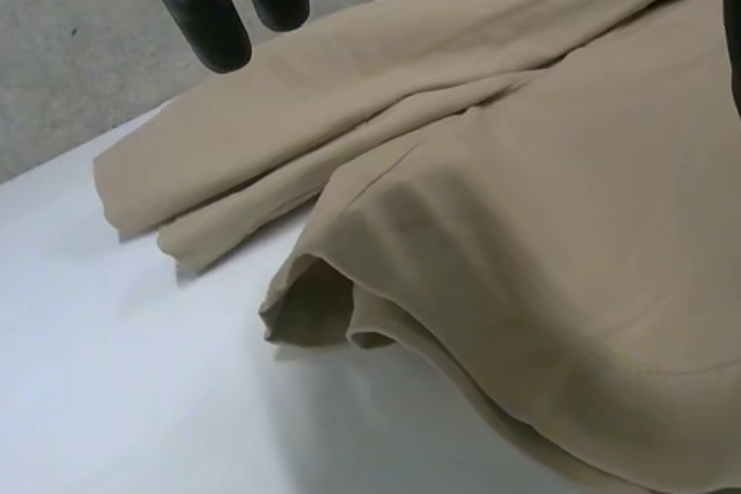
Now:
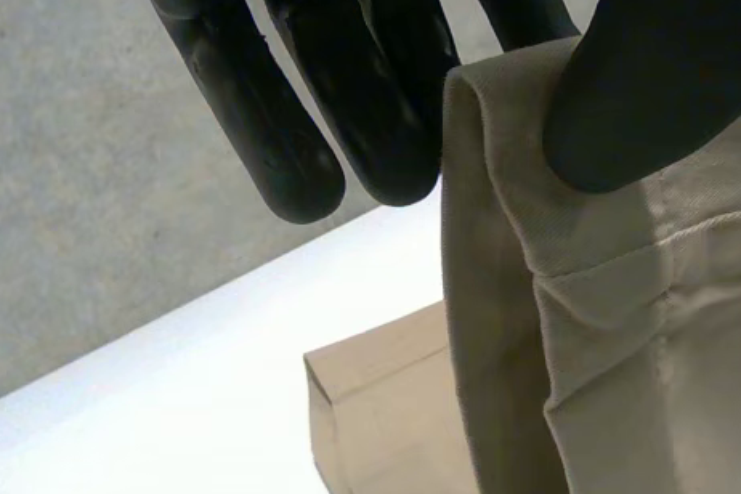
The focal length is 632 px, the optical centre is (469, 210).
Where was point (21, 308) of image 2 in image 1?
out of view
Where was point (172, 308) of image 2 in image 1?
[107, 129]
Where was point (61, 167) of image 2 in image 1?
out of view
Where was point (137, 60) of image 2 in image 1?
out of view
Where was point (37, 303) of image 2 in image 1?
out of view
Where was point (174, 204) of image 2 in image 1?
out of view
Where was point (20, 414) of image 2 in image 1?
out of view
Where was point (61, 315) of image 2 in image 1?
out of view
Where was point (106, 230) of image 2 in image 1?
[4, 22]
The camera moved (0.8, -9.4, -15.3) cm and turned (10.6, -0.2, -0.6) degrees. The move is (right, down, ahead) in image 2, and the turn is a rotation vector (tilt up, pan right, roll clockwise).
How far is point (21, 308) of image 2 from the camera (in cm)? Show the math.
Match in image 1: out of view, so can't triangulate
Depth ≈ 73.8 cm
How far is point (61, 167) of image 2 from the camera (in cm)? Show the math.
Match in image 1: out of view, so can't triangulate
Depth ≈ 73.1 cm
